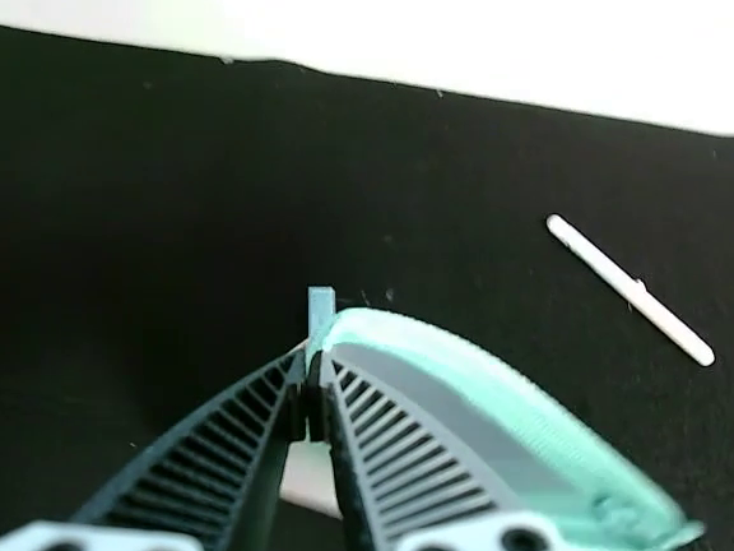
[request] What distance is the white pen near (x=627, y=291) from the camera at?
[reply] About 38.9 centimetres.
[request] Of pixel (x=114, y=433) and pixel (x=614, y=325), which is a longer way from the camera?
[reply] Pixel (x=614, y=325).
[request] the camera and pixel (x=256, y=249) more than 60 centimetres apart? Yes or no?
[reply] No.
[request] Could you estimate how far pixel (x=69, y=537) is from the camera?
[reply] About 7.1 centimetres.
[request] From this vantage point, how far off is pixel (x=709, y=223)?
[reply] About 41.6 centimetres.
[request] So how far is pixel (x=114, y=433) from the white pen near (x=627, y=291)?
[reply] About 32.5 centimetres.
